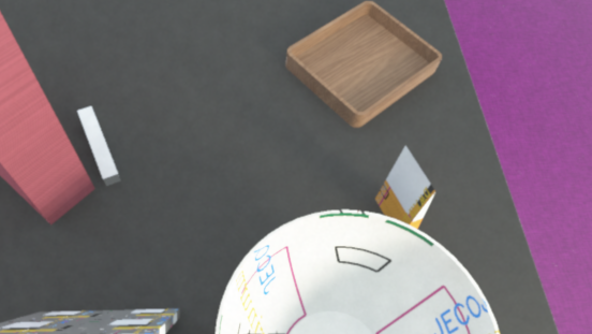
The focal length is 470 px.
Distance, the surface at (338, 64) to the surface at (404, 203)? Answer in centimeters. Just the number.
18.4
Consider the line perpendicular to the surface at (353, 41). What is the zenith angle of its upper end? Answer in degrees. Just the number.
0
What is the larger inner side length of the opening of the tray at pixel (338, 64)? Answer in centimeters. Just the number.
11.8
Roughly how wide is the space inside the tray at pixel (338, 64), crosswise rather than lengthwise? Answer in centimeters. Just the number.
9.9
